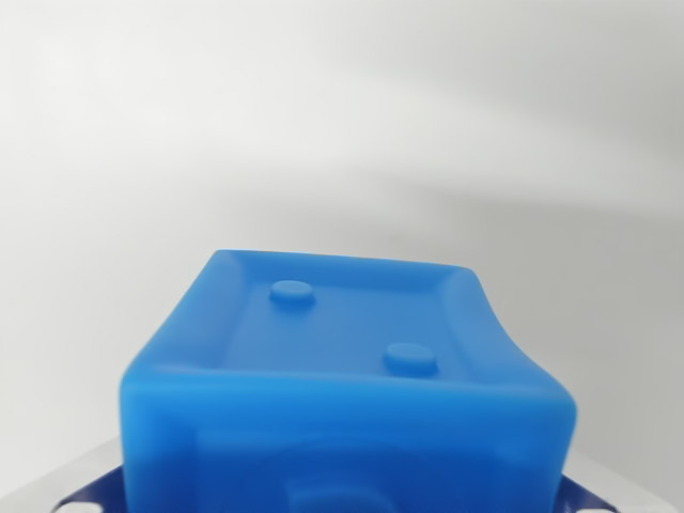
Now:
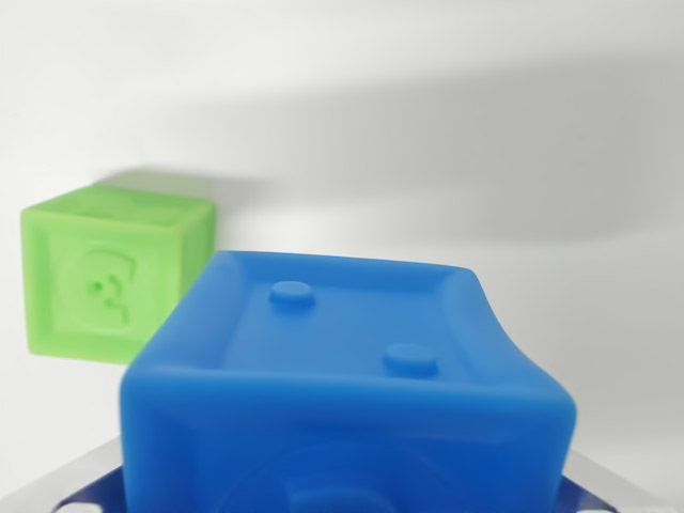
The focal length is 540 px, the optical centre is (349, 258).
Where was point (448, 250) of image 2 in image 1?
out of view
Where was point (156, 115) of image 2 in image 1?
out of view
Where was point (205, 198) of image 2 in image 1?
out of view
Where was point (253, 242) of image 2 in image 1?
out of view
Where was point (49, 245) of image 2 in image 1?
out of view
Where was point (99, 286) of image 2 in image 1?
out of view
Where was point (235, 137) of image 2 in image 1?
out of view
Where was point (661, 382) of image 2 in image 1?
[111, 403]
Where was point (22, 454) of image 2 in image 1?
out of view
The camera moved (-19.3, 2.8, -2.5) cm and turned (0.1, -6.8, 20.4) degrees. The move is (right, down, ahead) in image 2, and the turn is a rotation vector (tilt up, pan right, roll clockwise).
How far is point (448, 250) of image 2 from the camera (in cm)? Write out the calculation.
In image 1: out of view, so can't triangulate
Estimated depth ≈ 24.3 cm
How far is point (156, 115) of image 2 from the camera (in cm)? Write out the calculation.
In image 1: out of view, so can't triangulate
Estimated depth ≈ 22.8 cm
